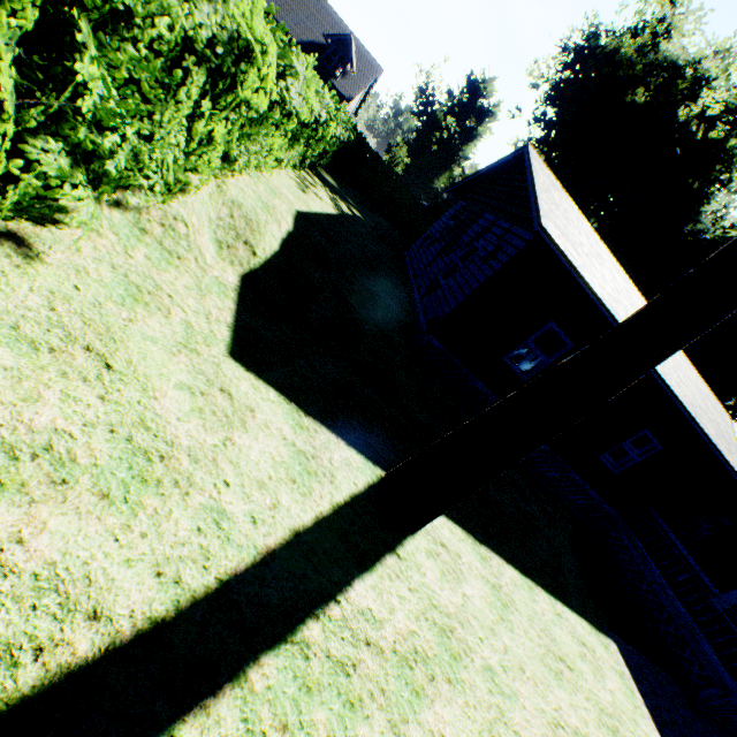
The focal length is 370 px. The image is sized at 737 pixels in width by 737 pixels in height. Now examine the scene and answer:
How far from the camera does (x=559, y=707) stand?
5.15 meters

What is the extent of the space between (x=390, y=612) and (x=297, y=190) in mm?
10479

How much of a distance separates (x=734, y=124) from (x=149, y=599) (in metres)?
54.4

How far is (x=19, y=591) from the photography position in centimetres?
217

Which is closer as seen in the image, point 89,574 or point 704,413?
point 89,574

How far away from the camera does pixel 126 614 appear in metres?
2.45

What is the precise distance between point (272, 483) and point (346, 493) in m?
1.16

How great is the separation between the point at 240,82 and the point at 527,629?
940cm

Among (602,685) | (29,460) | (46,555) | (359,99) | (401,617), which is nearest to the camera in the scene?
(46,555)

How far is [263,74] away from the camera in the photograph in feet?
16.3

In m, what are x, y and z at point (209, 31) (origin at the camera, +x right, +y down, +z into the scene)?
(-1.45, -3.06, 3.35)

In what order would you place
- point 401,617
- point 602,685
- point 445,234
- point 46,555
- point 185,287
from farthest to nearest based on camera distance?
point 445,234, point 602,685, point 185,287, point 401,617, point 46,555

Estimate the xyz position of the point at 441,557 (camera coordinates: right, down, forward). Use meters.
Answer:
(1.09, 2.81, 5.47)

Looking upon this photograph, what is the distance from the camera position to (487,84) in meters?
60.9

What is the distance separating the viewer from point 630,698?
689 centimetres

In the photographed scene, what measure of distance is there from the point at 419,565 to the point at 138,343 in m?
4.45

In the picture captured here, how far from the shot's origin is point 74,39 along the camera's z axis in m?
2.89

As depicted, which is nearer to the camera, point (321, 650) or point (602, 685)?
point (321, 650)

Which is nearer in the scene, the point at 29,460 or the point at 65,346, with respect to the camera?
the point at 29,460

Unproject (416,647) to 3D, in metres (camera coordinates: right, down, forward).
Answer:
(0.52, 3.05, 4.02)

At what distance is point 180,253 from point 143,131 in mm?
1950

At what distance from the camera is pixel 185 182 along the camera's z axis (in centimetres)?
588

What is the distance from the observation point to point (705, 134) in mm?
31203
